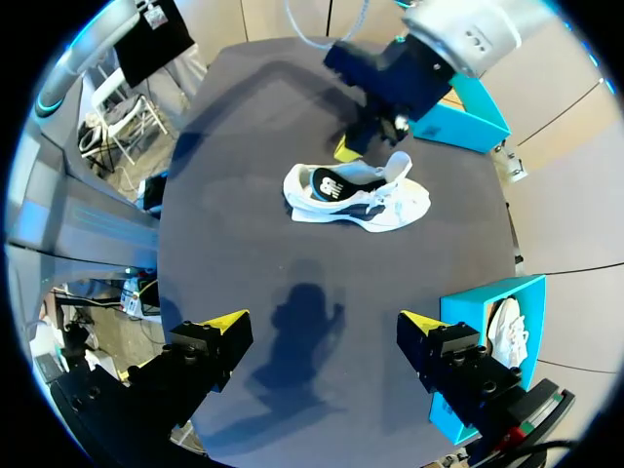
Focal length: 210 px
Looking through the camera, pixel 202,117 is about 427 mm away.
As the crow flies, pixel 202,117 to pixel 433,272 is 722 mm.
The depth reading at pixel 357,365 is 362 mm.
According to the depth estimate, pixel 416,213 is 372 mm from the camera.
